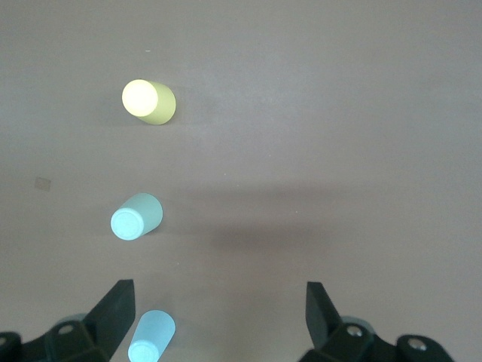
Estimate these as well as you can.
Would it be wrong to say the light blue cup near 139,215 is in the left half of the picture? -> No.
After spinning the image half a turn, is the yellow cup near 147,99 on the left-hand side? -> No.
